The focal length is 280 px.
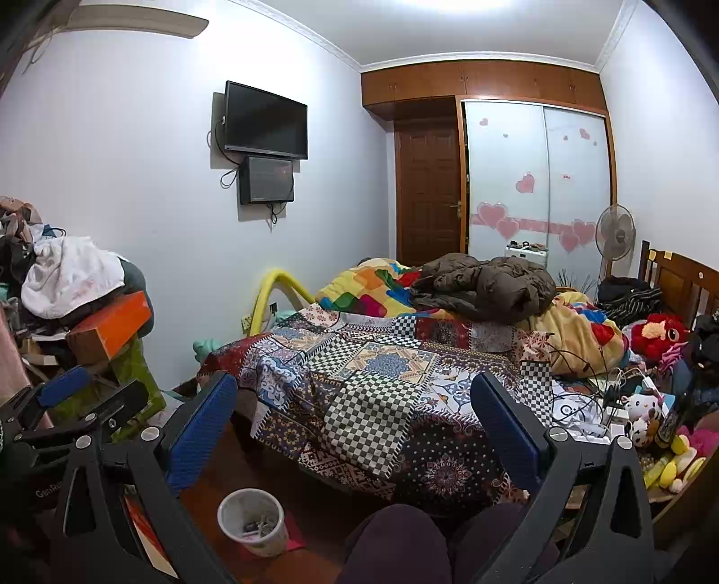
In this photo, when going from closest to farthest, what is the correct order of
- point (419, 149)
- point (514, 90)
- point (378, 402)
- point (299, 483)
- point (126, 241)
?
point (378, 402) → point (299, 483) → point (126, 241) → point (514, 90) → point (419, 149)

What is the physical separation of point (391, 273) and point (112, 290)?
1259mm

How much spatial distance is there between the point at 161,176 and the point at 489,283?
145.9cm

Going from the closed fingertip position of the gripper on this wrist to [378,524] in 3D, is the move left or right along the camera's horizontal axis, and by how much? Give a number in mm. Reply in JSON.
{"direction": "right", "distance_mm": 42}

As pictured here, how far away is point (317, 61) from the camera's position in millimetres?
1694

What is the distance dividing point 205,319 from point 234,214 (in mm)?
613

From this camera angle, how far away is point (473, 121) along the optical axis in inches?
78.35

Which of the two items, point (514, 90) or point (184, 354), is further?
point (514, 90)

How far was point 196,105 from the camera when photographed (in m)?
1.027

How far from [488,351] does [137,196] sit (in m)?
1.559

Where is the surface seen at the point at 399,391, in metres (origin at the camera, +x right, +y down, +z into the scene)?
(0.118, 0.232, 0.649)

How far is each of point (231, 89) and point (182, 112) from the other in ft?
0.992

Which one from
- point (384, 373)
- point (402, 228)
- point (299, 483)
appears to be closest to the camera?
point (384, 373)

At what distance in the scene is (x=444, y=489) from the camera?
46.1 centimetres

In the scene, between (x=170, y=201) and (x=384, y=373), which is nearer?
(x=384, y=373)

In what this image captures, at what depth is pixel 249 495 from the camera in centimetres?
60.8

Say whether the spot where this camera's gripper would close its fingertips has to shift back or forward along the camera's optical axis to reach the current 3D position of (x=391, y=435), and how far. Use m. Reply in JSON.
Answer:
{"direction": "forward", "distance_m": 0.445}

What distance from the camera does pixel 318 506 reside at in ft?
2.416

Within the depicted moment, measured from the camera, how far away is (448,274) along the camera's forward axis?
1022 millimetres

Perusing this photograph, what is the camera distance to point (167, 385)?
3.847 feet

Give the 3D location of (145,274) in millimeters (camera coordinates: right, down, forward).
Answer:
(-958, -108, 1033)

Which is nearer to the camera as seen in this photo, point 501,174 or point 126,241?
point 126,241

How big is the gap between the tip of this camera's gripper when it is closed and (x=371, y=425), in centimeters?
54.2

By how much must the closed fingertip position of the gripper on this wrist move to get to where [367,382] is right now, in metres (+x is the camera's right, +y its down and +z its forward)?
(0.042, 0.184, 0.560)

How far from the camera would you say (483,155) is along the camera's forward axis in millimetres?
2058

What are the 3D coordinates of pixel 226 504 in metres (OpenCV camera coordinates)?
(-0.349, 0.579, 0.555)

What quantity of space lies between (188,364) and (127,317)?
2.625 ft
